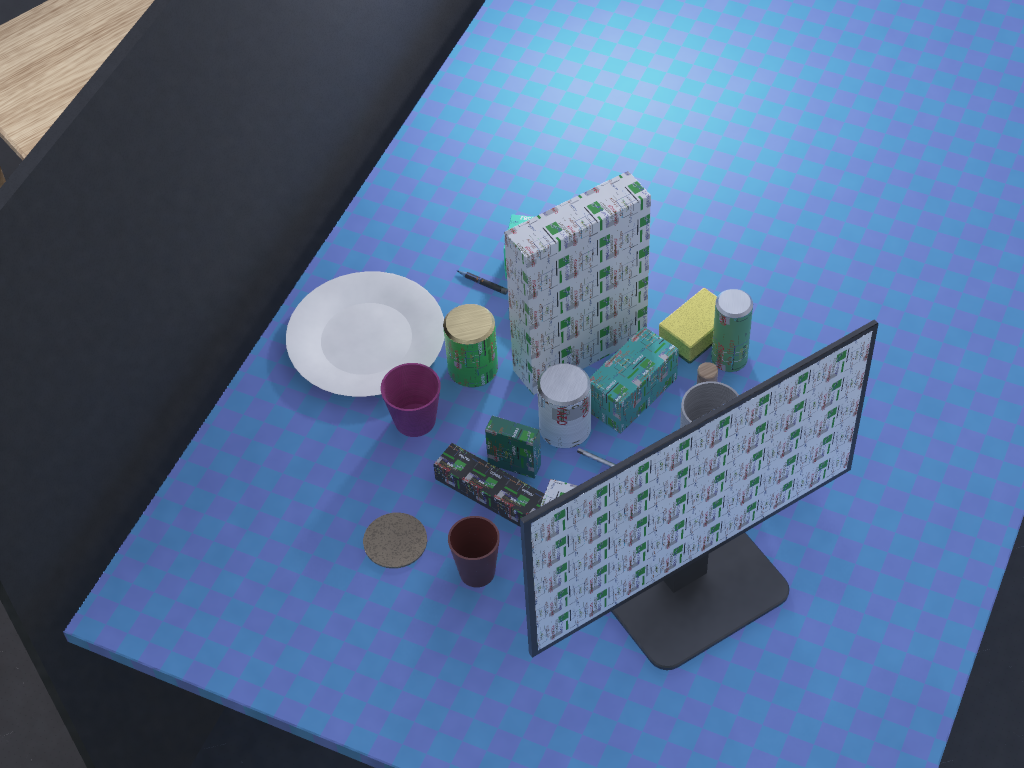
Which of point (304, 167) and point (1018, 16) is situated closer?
point (304, 167)

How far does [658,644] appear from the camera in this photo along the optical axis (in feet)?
7.922

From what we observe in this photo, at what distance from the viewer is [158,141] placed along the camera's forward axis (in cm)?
242.1

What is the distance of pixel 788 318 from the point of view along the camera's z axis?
274.6cm

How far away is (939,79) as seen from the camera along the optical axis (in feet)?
9.956

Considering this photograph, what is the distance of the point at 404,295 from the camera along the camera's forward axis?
9.143 feet

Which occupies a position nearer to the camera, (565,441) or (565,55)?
(565,441)

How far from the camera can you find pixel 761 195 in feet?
9.501

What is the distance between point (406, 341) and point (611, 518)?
2.155ft

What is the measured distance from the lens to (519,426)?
2.540 m

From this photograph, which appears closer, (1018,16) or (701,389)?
(701,389)

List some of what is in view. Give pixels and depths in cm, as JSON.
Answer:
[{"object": "box", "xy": [579, 278], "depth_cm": 253.7}, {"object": "cup", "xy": [412, 397], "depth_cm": 266.4}]

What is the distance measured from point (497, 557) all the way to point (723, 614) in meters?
0.317

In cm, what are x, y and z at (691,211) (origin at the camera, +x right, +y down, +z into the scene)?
(28.1, -27.0, 288.2)

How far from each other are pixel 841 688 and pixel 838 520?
0.844ft

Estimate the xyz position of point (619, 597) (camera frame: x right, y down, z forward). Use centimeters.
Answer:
(13.7, 27.2, 235.2)

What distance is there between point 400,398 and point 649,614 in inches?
19.45

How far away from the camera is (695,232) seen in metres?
2.855
